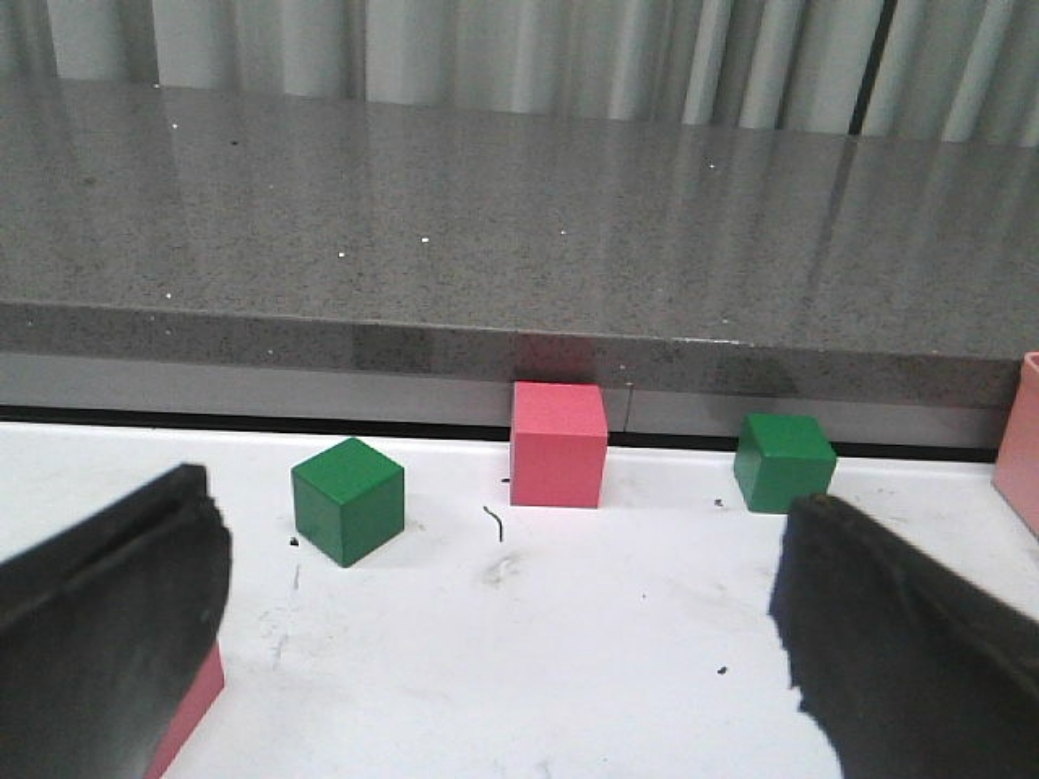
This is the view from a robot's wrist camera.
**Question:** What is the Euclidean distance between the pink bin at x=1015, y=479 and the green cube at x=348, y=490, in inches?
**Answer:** Approx. 17.7 in

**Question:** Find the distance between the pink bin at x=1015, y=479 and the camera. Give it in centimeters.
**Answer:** Approx. 55.3 cm

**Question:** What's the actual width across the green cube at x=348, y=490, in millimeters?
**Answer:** Approx. 73 mm

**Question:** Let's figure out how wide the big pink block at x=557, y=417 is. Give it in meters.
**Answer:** Approx. 0.059 m

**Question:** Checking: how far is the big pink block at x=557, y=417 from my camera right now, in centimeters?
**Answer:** Approx. 51.2 cm

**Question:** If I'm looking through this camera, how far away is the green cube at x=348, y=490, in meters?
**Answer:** Approx. 0.454 m

